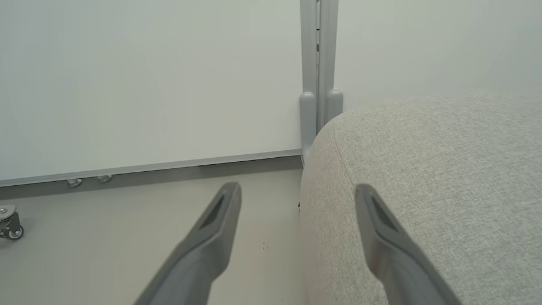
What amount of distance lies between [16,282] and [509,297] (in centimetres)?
82.7

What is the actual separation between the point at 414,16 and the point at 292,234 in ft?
1.76

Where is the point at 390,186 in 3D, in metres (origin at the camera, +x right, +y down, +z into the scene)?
(0.103, 0.029, 0.240)

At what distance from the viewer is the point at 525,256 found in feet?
0.52

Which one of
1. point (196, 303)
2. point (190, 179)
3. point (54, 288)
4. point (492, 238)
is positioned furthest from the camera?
point (190, 179)

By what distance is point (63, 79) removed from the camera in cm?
63.5

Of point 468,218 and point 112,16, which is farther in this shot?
point 112,16

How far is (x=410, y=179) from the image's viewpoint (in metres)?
0.24

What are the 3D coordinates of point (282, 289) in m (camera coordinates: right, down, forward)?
(0.021, 0.257, 0.522)

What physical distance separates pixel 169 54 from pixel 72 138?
13.09 inches

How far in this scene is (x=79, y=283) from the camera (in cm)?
57.7

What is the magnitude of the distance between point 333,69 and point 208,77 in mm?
283

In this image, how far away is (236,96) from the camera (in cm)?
68.2

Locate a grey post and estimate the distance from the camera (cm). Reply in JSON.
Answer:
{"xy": [319, 45], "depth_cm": 63.2}

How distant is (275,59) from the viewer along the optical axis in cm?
64.2

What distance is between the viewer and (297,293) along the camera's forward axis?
51.2 centimetres

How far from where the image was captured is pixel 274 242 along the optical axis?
0.61 m

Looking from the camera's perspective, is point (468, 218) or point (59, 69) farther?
point (59, 69)
